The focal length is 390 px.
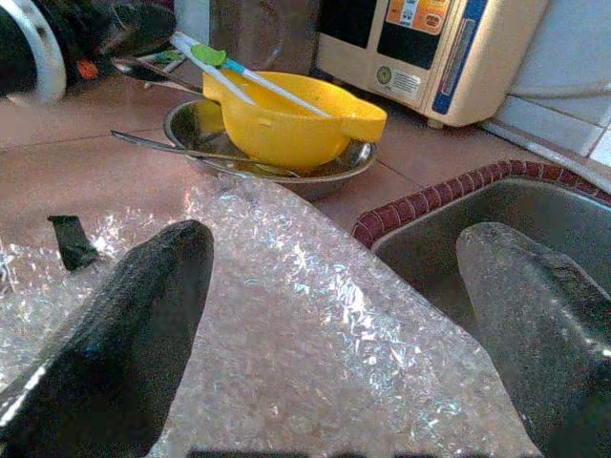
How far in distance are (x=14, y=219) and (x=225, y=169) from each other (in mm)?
122

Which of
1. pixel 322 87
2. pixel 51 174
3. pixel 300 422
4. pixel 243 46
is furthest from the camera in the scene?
pixel 243 46

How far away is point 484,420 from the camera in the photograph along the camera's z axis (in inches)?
4.88

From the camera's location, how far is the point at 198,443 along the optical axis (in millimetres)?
116

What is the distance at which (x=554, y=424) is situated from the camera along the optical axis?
0.066 meters

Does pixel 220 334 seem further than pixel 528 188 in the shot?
No

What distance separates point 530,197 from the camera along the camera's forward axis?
39.4 cm

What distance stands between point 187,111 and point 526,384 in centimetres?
27.7

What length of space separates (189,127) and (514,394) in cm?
27.2

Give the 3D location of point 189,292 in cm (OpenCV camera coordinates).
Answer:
(-2.5, 1.5, 8.2)

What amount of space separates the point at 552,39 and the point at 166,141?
435 millimetres

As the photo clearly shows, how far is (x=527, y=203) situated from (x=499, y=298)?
37.0 cm

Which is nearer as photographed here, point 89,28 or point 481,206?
point 89,28

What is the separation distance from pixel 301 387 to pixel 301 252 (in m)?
0.065

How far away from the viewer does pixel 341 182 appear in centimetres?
25.2

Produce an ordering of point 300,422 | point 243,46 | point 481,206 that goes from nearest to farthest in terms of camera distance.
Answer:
point 300,422
point 481,206
point 243,46

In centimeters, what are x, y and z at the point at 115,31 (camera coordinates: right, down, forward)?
(-11.0, -11.1, 22.6)

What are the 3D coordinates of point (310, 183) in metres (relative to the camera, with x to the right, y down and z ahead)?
(0.004, -0.023, 0.236)

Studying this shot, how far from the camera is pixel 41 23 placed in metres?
0.194

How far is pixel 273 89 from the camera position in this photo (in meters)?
0.304

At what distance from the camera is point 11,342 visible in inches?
5.55

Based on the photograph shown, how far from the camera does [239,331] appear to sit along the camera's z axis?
5.77 inches

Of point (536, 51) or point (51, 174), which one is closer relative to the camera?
point (51, 174)
